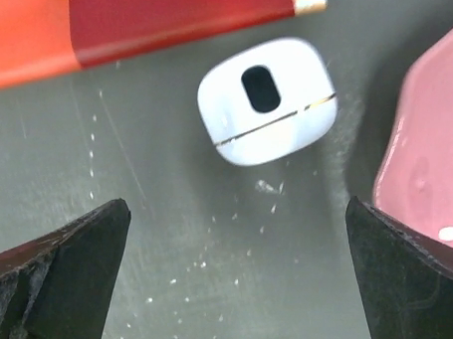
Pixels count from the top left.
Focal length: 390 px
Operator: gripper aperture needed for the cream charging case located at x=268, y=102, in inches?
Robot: My estimate is 2.1 in.
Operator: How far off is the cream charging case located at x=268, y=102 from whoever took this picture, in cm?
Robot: It's roughly 15.3 cm from the lens.
